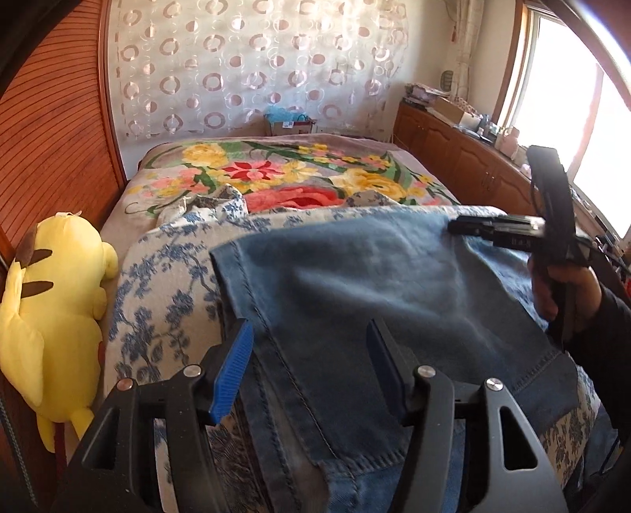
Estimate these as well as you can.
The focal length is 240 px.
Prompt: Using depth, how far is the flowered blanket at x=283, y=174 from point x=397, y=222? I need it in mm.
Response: 783

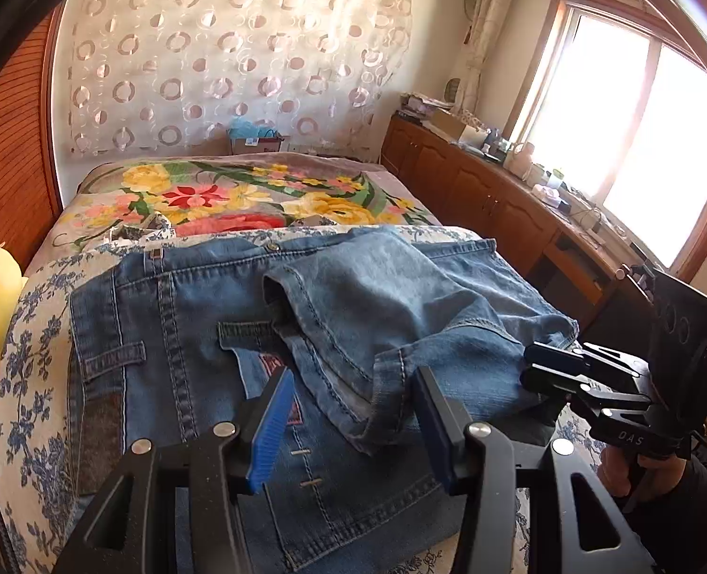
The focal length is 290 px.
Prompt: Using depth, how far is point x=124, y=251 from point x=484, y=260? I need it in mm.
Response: 453

